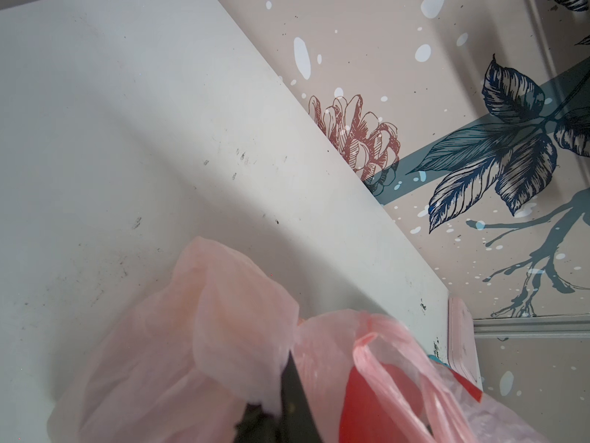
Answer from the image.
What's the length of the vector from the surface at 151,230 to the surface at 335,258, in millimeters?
Around 291 millimeters, point to point.
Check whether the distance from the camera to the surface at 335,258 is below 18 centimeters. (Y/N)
N
